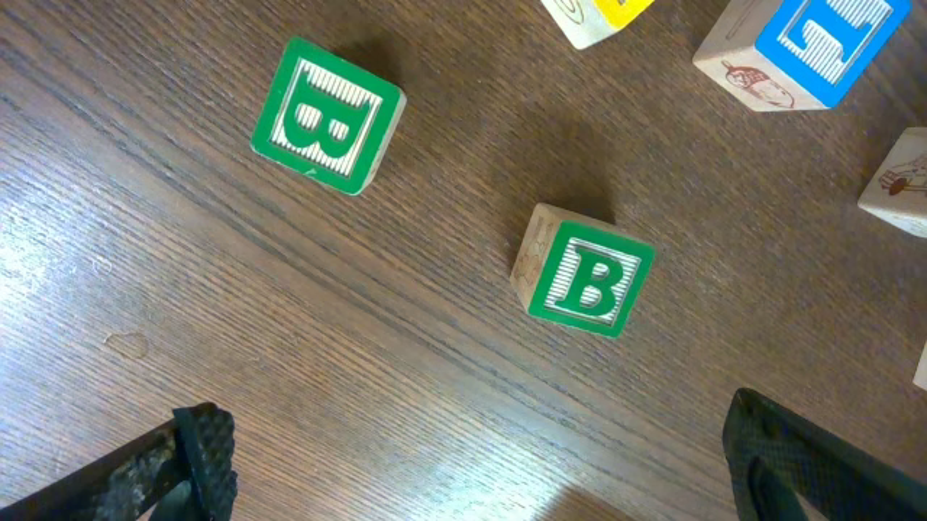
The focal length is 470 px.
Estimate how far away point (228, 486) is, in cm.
8.8
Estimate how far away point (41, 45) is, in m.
0.137
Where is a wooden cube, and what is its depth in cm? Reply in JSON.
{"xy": [590, 20], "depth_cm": 12.7}
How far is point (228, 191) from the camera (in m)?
0.151
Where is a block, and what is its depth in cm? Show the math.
Pixel: (333, 107)
Edges: (270, 92), (386, 145)
Size in the image = √((386 − 270)² + (145 − 92)²) = 128 px
Physical size ≈ 3.2 cm
Distance from the camera = focal length × physical size ÷ size in the image = 470 × 3.2 ÷ 128 = 11.8 cm
